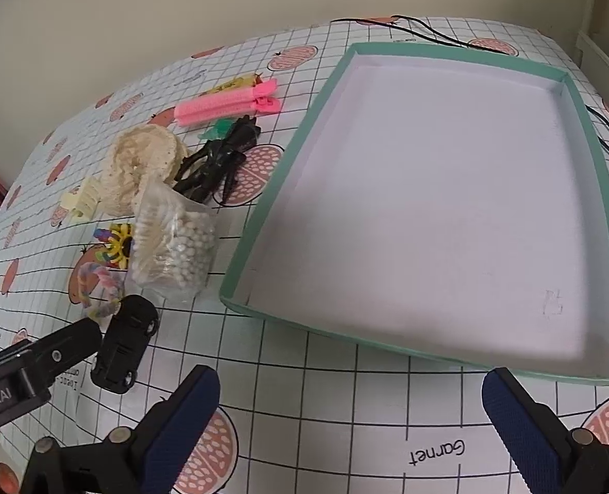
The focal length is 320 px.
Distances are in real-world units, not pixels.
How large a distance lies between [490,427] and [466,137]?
7.97 inches

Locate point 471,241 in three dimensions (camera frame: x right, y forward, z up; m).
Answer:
(0.099, 0.171, 0.005)

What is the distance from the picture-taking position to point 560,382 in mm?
116

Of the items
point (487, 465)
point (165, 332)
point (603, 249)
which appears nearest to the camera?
point (487, 465)

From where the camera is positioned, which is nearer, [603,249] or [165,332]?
[603,249]

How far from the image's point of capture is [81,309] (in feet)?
0.801

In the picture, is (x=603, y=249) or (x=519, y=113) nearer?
(x=603, y=249)

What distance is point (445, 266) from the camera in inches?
6.63

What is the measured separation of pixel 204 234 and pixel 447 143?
18.5 centimetres

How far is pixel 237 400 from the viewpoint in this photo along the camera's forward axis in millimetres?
166

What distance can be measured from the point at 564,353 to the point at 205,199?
27.5 cm

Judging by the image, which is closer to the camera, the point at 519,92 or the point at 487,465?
the point at 487,465

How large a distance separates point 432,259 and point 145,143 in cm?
25.2

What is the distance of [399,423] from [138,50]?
0.700 meters

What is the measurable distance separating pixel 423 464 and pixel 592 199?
20.7 centimetres

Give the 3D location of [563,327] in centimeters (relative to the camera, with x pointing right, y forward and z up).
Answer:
(14.3, 12.8, -4.2)

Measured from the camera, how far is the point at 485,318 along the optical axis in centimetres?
14.7

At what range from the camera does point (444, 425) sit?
0.129m

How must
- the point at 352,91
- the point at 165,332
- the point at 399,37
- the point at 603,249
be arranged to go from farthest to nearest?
1. the point at 399,37
2. the point at 352,91
3. the point at 165,332
4. the point at 603,249

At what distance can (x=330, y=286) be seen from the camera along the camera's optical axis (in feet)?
0.598

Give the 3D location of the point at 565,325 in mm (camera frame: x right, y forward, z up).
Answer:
(144, 128, -42)

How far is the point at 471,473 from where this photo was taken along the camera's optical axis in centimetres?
11.1

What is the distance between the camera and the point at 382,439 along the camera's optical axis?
135mm
